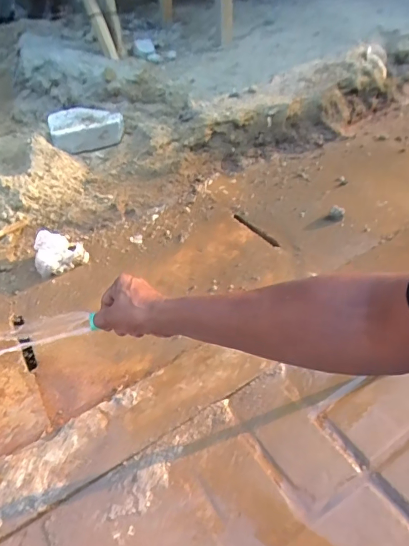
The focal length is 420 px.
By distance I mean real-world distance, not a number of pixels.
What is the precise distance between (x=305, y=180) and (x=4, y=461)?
0.945 metres

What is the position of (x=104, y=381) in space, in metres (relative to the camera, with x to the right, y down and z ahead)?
(-0.182, 0.197, 0.763)

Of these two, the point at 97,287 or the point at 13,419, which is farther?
the point at 97,287

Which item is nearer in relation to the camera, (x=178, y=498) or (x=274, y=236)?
(x=178, y=498)

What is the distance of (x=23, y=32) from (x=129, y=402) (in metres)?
1.625

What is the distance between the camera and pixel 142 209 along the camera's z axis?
1145mm

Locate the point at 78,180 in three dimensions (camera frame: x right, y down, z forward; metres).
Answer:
(-0.346, -0.253, 1.160)

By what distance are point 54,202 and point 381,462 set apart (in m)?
0.942

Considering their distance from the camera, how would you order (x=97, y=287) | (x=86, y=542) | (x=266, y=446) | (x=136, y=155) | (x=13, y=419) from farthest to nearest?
(x=136, y=155) > (x=97, y=287) > (x=13, y=419) > (x=266, y=446) > (x=86, y=542)

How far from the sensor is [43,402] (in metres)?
0.741

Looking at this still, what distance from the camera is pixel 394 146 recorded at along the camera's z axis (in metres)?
1.176

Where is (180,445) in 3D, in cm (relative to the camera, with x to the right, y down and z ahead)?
(-3.6, 26.5, 64.7)

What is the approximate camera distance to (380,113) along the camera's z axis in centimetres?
123.5

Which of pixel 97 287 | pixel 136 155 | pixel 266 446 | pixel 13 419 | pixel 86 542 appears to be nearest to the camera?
pixel 86 542

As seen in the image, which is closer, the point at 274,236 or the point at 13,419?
the point at 13,419

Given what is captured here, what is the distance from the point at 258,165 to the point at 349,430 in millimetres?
812

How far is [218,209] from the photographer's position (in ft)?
3.738

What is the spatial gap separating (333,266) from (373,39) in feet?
2.045

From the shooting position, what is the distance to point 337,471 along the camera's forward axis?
1.947 feet

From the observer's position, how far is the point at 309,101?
1217 mm

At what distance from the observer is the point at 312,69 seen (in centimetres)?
118.9

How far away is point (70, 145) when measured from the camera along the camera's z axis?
1.189 meters

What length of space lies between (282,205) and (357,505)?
0.723m
